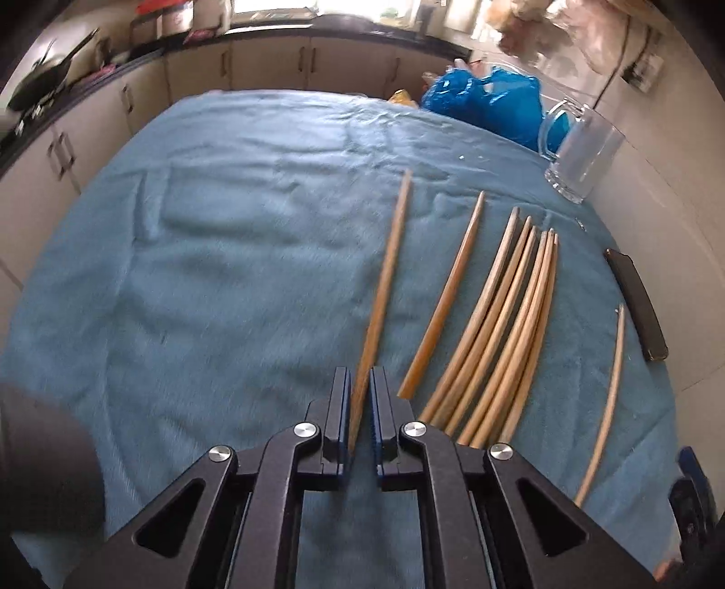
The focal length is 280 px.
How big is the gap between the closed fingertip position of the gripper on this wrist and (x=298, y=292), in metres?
0.056

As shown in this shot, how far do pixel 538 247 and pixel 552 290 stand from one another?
47 mm

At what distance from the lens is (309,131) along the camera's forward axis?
25.1 centimetres

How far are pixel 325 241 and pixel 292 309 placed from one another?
5.3 centimetres

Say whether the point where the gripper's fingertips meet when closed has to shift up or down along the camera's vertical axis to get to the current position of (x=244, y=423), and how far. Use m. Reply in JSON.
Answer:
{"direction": "down", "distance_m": 0.020}

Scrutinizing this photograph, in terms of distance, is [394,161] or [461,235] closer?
[461,235]

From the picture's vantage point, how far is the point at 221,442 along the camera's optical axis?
0.103 meters

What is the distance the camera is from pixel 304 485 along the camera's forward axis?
6.7 centimetres

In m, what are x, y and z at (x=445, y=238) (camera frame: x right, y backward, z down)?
(0.063, -0.196, -0.048)

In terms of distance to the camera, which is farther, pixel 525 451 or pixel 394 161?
pixel 394 161

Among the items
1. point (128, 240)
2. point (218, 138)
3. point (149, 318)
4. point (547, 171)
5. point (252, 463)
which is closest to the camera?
point (252, 463)

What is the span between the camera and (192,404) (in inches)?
4.25

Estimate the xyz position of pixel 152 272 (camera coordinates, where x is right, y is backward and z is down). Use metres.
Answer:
(-0.130, -0.138, -0.019)

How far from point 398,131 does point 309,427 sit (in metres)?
0.324

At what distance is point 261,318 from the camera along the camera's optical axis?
0.138 metres

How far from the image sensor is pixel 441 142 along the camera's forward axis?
0.964ft

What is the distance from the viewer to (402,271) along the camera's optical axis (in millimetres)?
171

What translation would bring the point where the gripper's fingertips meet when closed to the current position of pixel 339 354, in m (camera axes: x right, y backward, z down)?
(-0.010, -0.006, -0.009)

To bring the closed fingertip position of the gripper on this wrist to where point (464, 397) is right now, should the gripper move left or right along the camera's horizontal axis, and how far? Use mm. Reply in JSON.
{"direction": "right", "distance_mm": 55}

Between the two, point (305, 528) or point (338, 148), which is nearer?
point (305, 528)

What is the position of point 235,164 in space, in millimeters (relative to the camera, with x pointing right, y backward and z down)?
(-108, -203, -120)

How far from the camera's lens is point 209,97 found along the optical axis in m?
0.293

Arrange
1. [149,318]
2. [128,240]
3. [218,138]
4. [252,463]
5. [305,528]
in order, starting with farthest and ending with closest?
[218,138] > [128,240] > [149,318] > [305,528] > [252,463]

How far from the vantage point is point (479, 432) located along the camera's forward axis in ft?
0.395

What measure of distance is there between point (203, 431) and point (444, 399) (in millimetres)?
118

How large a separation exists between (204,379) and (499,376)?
156 mm

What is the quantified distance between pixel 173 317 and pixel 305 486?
114 mm
